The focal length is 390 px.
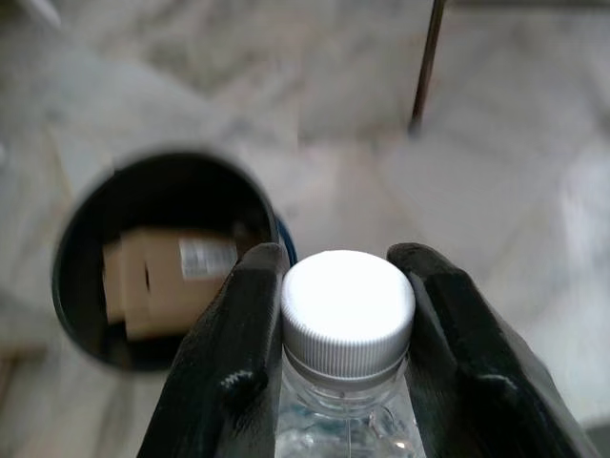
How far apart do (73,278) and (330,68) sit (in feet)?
2.251

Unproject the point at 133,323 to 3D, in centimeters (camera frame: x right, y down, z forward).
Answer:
(-24.5, 14.2, 54.0)

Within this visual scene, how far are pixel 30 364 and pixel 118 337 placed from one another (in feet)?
1.539

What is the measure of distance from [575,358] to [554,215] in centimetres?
28.9

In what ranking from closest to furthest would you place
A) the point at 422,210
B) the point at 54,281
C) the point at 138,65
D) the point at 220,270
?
the point at 54,281 → the point at 220,270 → the point at 422,210 → the point at 138,65

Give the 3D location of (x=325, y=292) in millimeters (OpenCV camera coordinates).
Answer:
(4, 14, 79)

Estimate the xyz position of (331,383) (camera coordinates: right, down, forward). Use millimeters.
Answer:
(5, 31, 75)

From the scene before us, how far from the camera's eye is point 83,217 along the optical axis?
0.533 meters

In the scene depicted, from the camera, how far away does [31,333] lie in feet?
2.702

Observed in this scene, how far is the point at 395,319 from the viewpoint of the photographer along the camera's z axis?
7.2 cm

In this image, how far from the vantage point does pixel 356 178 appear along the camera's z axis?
817mm

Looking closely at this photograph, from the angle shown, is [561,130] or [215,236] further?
[561,130]

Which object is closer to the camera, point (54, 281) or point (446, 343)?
point (446, 343)

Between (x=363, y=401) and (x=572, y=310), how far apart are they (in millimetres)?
773

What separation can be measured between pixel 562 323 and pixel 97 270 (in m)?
0.774

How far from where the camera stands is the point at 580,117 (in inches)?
32.40

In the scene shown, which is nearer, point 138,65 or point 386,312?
point 386,312

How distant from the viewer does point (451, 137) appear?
0.830 metres

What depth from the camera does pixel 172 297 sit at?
1.912ft

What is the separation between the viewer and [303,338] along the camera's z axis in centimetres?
7.3

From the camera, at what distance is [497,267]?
75.3 centimetres

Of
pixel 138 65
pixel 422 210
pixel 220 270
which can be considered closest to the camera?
pixel 220 270

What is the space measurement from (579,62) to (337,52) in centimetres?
53.7
